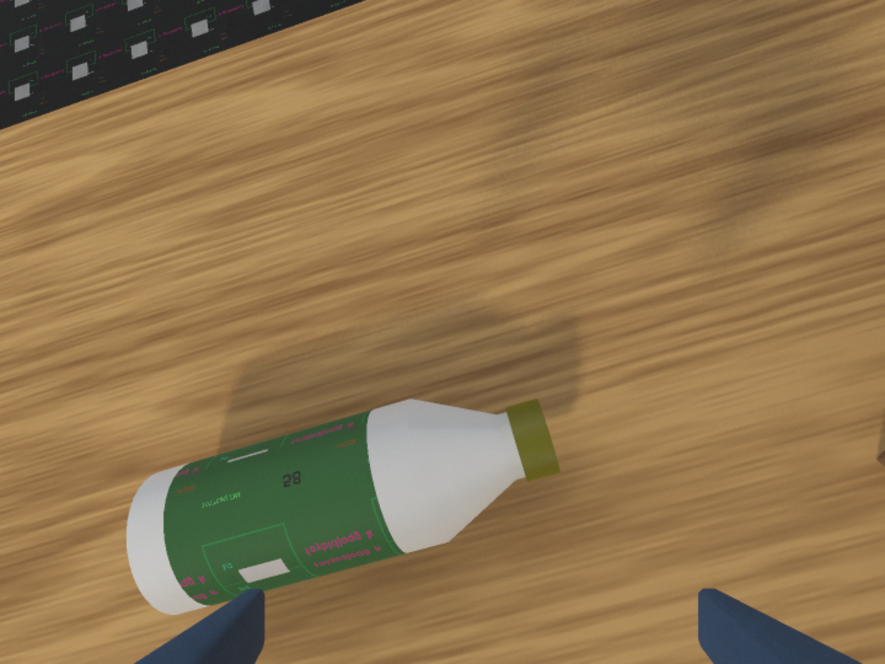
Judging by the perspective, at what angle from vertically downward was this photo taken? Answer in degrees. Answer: roughly 20°
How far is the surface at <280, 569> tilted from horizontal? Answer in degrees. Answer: roughly 53°
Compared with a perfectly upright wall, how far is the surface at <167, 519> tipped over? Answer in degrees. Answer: roughly 80°
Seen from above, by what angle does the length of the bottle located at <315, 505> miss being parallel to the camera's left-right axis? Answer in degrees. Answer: roughly 14°
